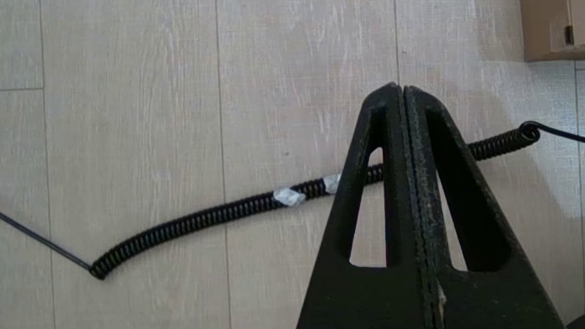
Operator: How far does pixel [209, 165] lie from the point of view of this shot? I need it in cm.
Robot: 65.9
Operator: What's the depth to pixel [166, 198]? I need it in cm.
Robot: 66.6
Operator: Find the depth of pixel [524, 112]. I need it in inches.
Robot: 24.3
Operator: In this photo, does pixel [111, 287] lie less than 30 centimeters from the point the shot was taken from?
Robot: no
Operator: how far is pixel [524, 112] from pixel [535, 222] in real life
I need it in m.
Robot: 0.132
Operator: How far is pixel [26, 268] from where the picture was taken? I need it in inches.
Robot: 27.1
